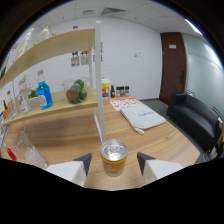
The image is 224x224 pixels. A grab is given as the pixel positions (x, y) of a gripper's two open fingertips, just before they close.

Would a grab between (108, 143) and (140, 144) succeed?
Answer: No

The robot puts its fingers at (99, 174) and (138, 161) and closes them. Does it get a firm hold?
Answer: No

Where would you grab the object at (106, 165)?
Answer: [[97, 156], [131, 156]]

